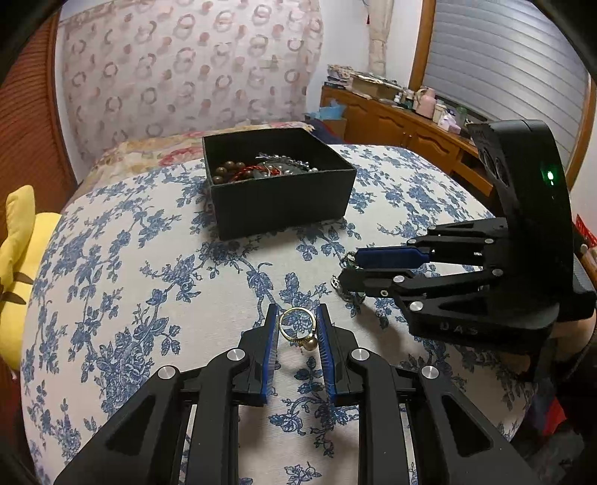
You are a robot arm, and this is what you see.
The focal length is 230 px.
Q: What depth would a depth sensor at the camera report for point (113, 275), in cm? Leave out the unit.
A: 15.4
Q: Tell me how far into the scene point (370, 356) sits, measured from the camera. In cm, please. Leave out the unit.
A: 7.7
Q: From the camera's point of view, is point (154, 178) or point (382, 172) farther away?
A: point (382, 172)
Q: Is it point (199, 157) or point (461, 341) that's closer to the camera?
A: point (461, 341)
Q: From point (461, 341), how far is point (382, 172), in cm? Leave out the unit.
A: 30.6
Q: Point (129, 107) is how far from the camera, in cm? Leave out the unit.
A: 119.6
